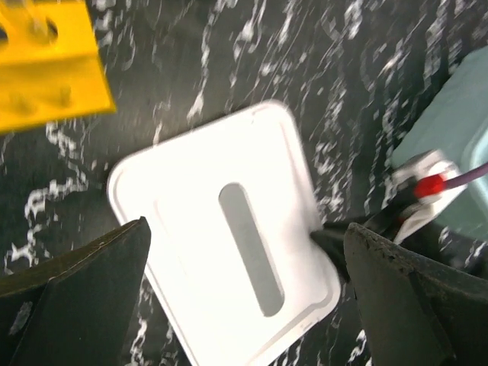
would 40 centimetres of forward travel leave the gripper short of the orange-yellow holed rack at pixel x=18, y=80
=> No.
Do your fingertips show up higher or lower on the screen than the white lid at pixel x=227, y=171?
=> Lower.
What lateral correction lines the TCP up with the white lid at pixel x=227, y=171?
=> Left 2.4 centimetres.
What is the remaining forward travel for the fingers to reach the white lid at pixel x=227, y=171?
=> ~18.4 centimetres.
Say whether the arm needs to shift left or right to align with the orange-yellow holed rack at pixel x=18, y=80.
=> Left.
